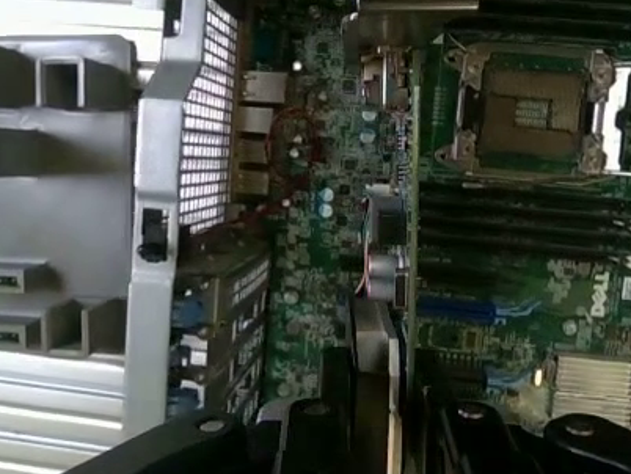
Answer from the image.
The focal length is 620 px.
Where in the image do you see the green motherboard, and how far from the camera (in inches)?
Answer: x=316, y=104, 14.2 in
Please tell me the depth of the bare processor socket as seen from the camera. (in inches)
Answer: Roughly 13.5 in
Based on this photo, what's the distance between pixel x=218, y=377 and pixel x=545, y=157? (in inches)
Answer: Roughly 8.4 in
